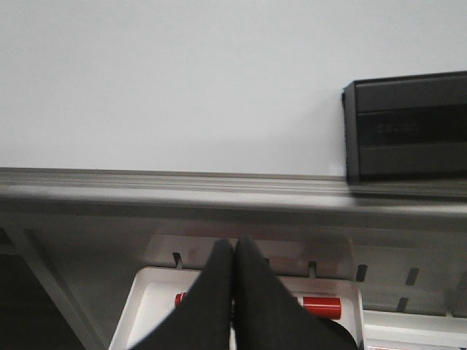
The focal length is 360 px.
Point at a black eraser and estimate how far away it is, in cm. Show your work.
Position in the image: (405, 134)
Endpoints: (404, 76), (409, 179)
Size in pixels = √((409 - 404)² + (179 - 76)²) = 103 px
Actual size ≈ 4.8 cm
Depth = focal length · actual size / size in pixels = 360 · 4.8 / 103 = 16.8 cm
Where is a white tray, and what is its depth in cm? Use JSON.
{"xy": [157, 292], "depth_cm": 33.0}
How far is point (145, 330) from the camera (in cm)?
30.7
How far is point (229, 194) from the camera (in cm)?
20.4
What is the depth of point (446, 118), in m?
0.16
